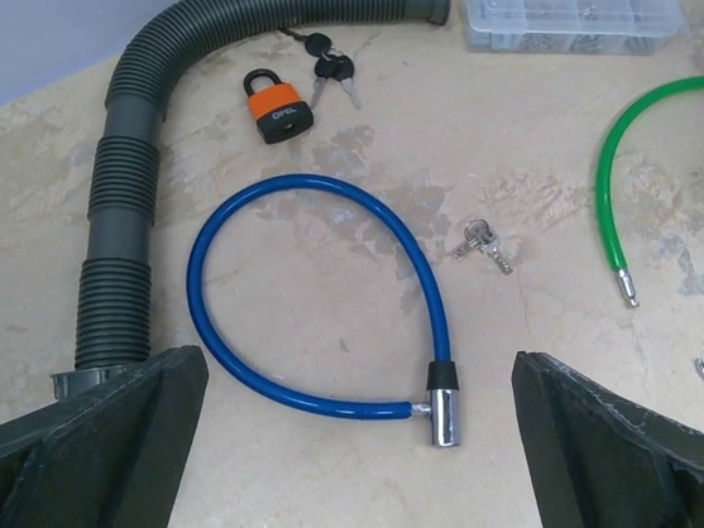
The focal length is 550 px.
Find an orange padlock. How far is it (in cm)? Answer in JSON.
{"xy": [282, 115], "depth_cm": 45.0}
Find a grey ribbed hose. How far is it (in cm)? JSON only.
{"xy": [260, 3], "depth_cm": 47.7}
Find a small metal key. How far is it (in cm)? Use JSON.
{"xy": [479, 239], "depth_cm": 45.4}
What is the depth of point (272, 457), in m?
0.385
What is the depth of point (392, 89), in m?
0.498
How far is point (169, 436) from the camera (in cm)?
12.3
